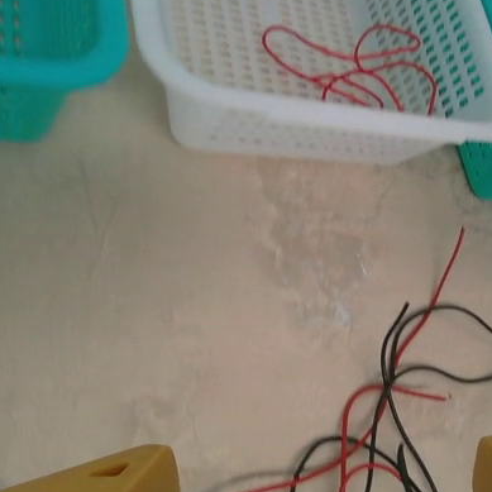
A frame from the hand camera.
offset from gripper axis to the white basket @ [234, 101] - Left: 45 mm, up: 44 mm
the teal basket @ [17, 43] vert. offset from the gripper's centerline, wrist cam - Up: 72 mm
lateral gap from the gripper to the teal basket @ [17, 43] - Left: 198 mm
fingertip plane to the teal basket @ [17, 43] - 282 mm
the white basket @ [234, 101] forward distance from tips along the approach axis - 197 mm
